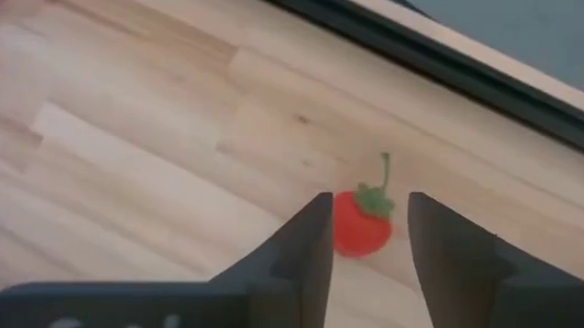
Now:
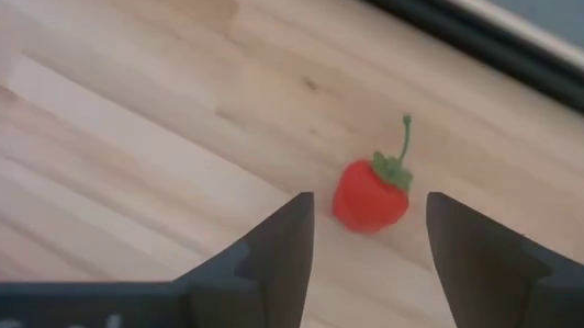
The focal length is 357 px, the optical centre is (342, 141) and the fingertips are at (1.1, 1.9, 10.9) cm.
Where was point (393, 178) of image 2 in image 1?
[375, 208]
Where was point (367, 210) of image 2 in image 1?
[354, 237]
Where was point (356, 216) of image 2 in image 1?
[344, 243]
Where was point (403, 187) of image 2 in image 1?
[384, 216]
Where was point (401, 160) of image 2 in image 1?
[383, 190]
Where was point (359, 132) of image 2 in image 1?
[348, 162]
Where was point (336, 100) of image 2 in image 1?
[326, 134]
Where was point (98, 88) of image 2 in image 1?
[111, 128]
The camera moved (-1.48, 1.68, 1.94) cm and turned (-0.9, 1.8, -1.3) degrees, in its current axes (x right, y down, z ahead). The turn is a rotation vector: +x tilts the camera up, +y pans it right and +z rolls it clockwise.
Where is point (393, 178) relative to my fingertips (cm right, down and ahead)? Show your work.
In image 1: (375, 208)
Lens distortion: small
With the camera's turn undone = (375, 208) rotated by (0.9, -1.8, 1.3) degrees = (362, 203)
Parallax in x = 362 - 393 = -31 px
Pixels from centre = 362 - 342 = 20 px
Depth = (focal length * move right - pixels from centre * move ahead) / parallax = (357 * (-1.48) - 20 * 1.94) / (-31) = (-528.36 - 38.8) / (-31) = -567.16 / (-31) = 18.3 cm
Right of the camera = (x - centre x) * depth / focal length = (393 - 342) * 18.3 / 357 = 2.6 cm
Down from the camera = (y - centre y) * depth / focal length = (178 - 141) * 18.3 / 357 = 1.9 cm
Offset = (right, down, depth) - fingertips = (2.6, 1.9, 18.3) - (1.1, 1.9, 10.9) = (1.5, 0.0, 7.4) cm
Would closing now pinch that exact spot? no
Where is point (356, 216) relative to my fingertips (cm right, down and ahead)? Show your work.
In image 1: (344, 243)
Lens distortion: small
With the camera's turn undone = (344, 243) rotated by (0.9, -1.8, 1.3) degrees = (331, 237)
Parallax in x = 331 - 356 = -25 px
Pixels from centre = 331 - 342 = -11 px
Depth = (focal length * move right - pixels from centre * move ahead) / parallax = (357 * (-1.48) - (-11) * 1.94) / (-25) = (-528.36 - (-21.34)) / (-25) = -507.02 / (-25) = 20.3 cm
Right of the camera = (x - centre x) * depth / focal length = (356 - 342) * 20.3 / 357 = 0.8 cm
Down from the camera = (y - centre y) * depth / focal length = (216 - 141) * 20.3 / 357 = 4.3 cm
Offset = (right, down, depth) - fingertips = (0.8, 4.3, 20.3) - (1.1, 1.9, 10.9) = (-0.3, 2.4, 9.4) cm
Would closing now pinch that exact spot? no
